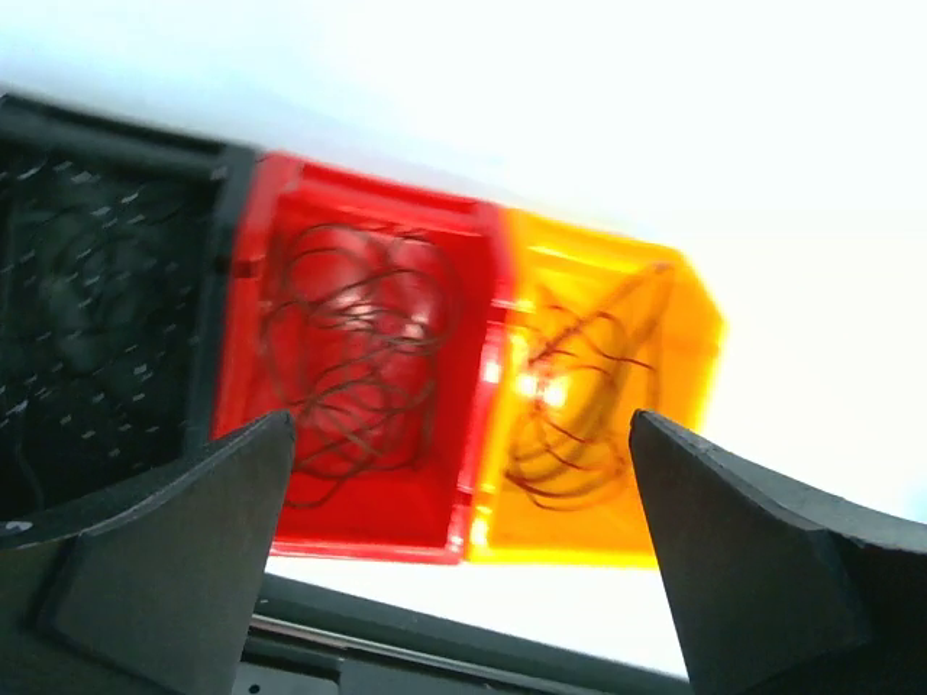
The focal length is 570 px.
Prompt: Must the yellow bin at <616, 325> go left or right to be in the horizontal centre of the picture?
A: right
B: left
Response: B

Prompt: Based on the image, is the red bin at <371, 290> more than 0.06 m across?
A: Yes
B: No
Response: A

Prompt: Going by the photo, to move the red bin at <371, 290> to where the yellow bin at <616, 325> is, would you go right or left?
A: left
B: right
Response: B

